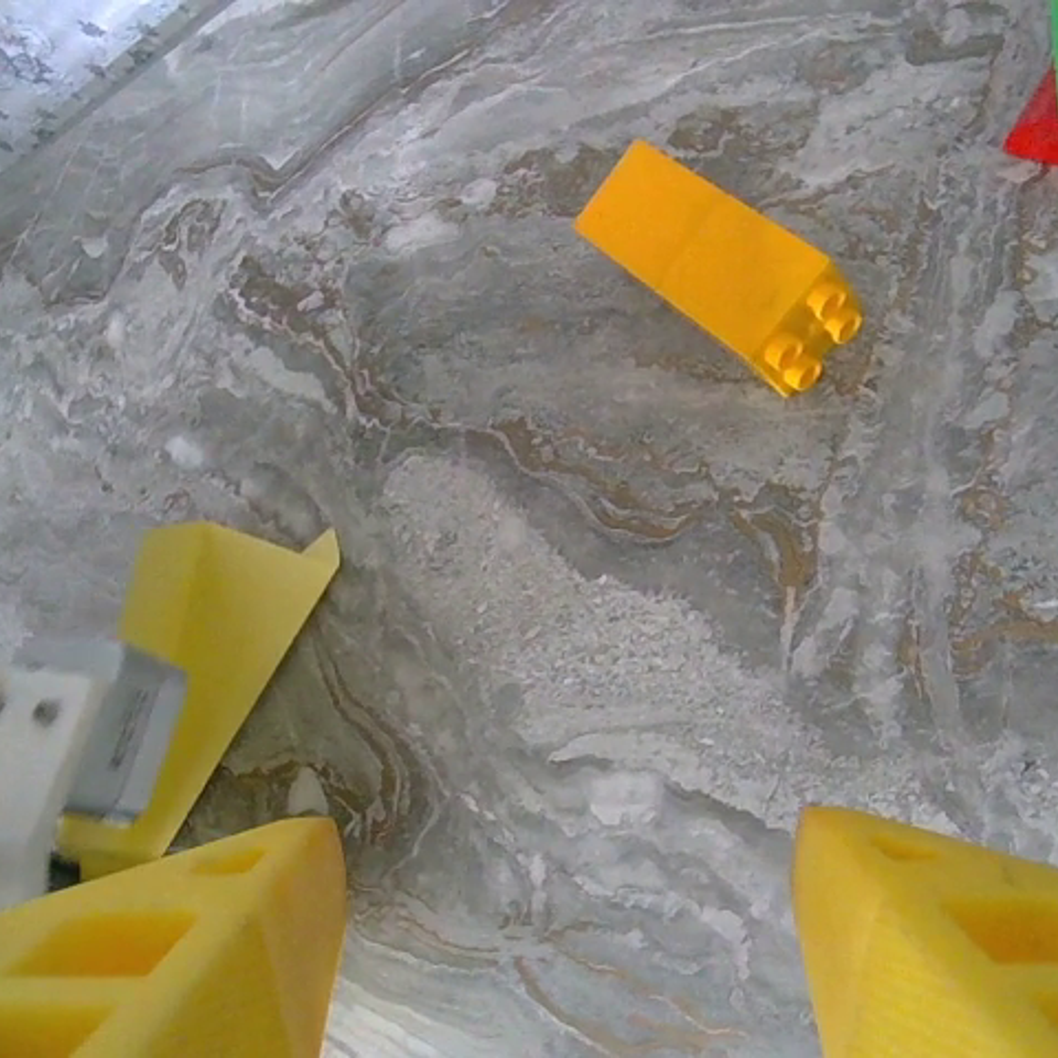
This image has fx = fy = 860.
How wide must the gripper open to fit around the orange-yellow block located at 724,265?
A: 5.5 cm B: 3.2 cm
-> B
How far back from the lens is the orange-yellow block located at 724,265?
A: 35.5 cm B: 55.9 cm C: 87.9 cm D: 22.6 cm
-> D
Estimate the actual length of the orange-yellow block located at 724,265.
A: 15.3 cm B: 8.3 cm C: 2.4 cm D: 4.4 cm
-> B
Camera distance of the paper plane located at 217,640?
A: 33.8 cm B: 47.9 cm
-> A
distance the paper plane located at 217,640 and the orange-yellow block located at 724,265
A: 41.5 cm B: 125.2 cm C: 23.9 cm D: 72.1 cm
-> C
